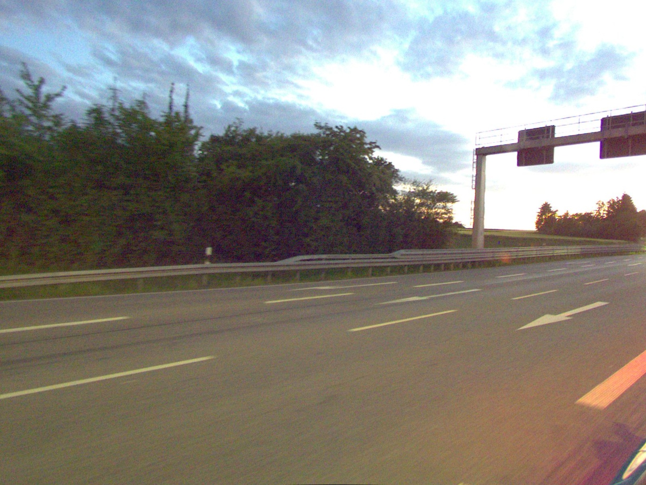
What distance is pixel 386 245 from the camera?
80.9 ft

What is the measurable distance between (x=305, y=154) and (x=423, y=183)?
9804mm

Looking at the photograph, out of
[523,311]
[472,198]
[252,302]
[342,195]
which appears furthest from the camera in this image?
[472,198]

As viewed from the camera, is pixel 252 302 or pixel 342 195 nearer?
pixel 252 302

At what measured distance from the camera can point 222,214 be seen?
17814 mm

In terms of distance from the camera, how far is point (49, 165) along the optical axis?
15.7 meters

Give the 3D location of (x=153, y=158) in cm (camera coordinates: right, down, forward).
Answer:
(-685, -327, 1645)

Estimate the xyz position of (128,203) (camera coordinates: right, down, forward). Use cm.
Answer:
(-769, -150, 1617)

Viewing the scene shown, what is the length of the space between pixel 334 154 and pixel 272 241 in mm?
5400

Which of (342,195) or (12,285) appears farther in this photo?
(342,195)

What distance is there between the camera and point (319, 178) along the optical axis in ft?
68.9

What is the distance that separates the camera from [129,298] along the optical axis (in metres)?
10.5

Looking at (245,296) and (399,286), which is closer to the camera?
(245,296)

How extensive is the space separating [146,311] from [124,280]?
278 inches

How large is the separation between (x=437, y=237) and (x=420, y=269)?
6050 millimetres

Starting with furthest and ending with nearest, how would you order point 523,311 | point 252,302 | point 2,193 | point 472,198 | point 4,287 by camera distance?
point 472,198 > point 2,193 > point 4,287 > point 252,302 > point 523,311

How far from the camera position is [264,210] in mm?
19200

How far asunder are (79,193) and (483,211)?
22.8 m

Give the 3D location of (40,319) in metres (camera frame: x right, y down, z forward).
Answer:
(-5.23, 1.37, 7.65)

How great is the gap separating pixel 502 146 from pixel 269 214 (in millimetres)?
15979

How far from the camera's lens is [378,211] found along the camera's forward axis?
23.4 m

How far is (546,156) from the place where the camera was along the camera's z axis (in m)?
24.0

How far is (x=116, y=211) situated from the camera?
1574cm
